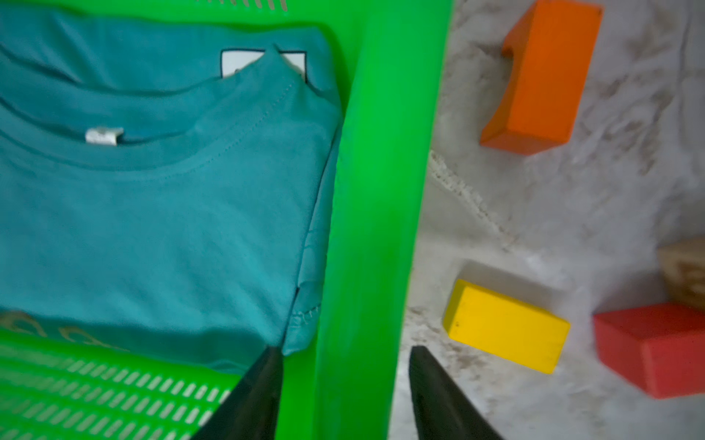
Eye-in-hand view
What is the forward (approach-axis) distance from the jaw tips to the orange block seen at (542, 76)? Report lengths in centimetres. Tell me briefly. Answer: Estimated 6.8 cm.
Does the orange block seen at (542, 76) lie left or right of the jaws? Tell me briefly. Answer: Right, that's it.
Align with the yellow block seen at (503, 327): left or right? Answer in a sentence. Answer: I'd say right.
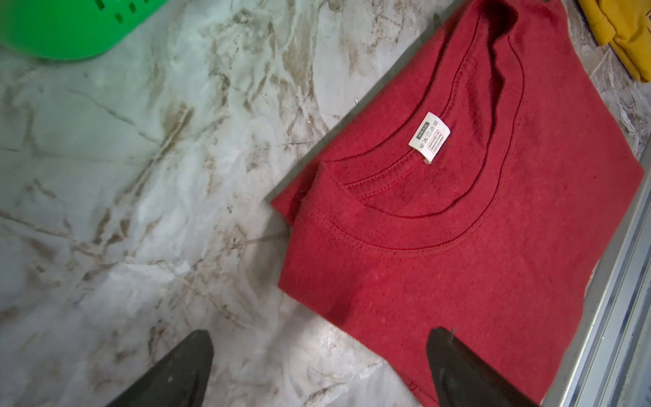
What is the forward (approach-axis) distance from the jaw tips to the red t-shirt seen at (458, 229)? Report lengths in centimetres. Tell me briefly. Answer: Estimated 6.8 cm.
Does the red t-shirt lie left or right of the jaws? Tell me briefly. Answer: Right, that's it.
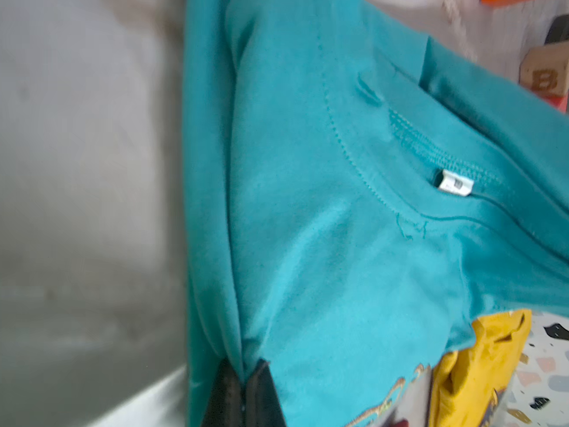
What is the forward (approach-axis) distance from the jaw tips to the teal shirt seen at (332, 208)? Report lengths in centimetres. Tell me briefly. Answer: Estimated 2.1 cm.
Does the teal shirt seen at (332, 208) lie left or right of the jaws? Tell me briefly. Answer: Right, that's it.
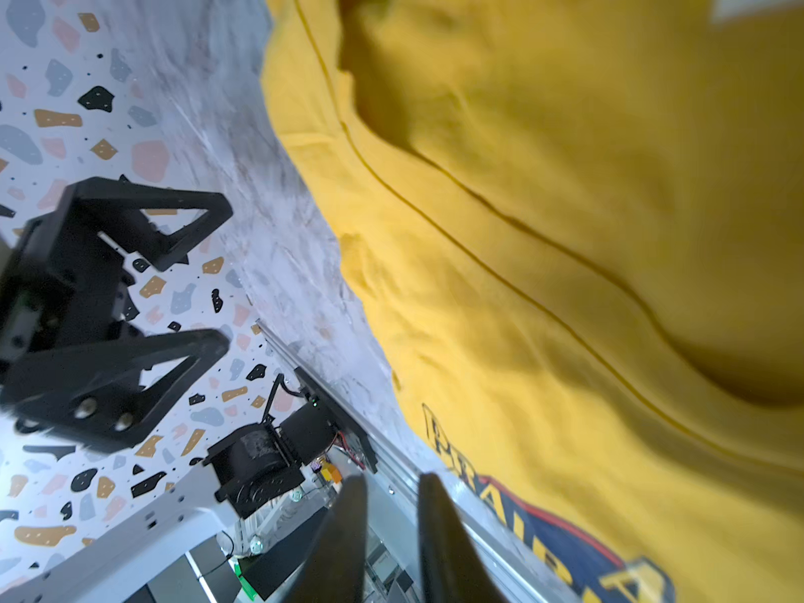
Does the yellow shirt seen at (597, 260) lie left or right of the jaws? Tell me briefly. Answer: Right, that's it.
